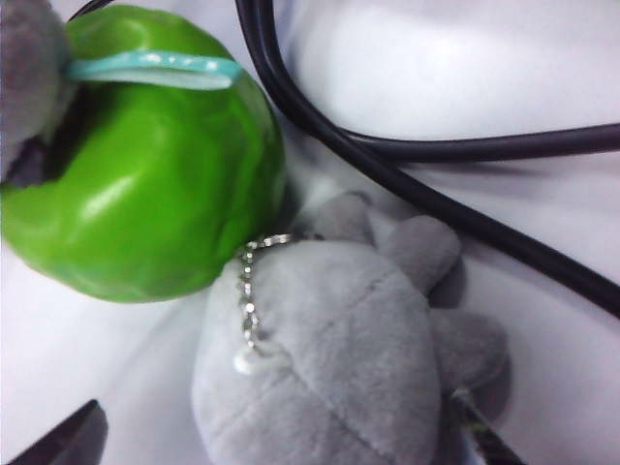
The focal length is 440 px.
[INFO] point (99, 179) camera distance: 0.094m.
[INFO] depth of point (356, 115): 0.153m.
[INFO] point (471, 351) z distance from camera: 0.109m.
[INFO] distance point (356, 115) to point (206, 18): 0.088m.
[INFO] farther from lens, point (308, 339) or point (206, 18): Point (206, 18).
